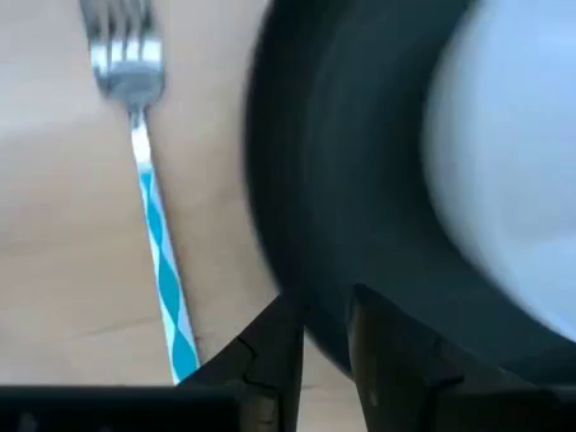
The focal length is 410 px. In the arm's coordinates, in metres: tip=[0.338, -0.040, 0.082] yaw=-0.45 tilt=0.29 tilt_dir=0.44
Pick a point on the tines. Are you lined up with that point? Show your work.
Tines: at (122, 57)
Spot straight below the gripper: (272, 257)
Gap right in the picture: about -0.061 m
Gap up in the picture: about 0.085 m
Picture right, in the arm's axes = (cos(yaw), sin(yaw)) = (cos(-0.45), sin(-0.45)) = (0.900, -0.435)
Picture up, in the arm's axes = (-sin(yaw), cos(yaw)) = (0.435, 0.900)
Move = gap right * picture right + gap up * picture up = -0.061 * (0.900, -0.435) + 0.085 * (0.435, 0.900) = (-0.018, 0.103) m
New position = tip + move = (0.338, -0.040) + (-0.018, 0.103) = (0.320, 0.063) m
Distance to move = sqrt((-0.018)^2 + 0.103^2) = 0.105 m
Lined up (within 0.02 m)? 0.105 >= 0.02, so no
